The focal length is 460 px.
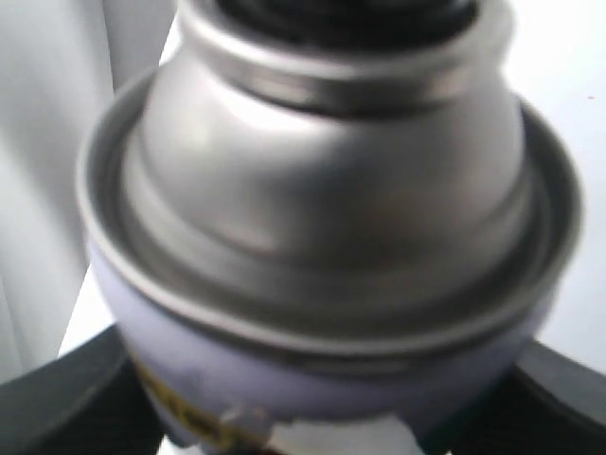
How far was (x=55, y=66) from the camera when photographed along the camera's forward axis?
2.004ft

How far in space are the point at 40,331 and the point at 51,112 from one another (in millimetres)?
372

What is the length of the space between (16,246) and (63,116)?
0.679ft

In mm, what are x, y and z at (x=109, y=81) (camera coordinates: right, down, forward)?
(-269, -176, 659)

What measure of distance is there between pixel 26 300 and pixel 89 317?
29.9 centimetres

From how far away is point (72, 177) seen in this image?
68.7 cm

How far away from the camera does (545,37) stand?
0.205 metres

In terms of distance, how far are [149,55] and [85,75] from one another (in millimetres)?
94

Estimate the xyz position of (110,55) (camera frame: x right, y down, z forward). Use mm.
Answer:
(-262, -207, 645)

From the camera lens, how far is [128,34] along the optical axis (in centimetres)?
65.1

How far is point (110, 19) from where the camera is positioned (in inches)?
24.73

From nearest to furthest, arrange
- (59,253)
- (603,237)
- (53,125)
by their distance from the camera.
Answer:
1. (603,237)
2. (53,125)
3. (59,253)

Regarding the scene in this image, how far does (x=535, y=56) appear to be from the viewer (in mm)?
207

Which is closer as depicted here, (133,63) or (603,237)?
(603,237)

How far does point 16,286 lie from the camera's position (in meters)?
0.713

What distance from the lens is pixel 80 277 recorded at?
0.766 metres

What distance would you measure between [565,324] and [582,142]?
74mm

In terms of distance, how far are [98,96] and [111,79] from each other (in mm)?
30

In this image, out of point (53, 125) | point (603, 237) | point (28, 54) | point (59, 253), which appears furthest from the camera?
point (59, 253)

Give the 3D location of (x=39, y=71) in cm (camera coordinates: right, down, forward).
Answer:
(-33.5, -17.2, 60.2)

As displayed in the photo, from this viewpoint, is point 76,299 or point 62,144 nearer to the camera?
point 62,144

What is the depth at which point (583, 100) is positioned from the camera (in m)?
0.193

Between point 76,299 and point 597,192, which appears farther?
point 76,299
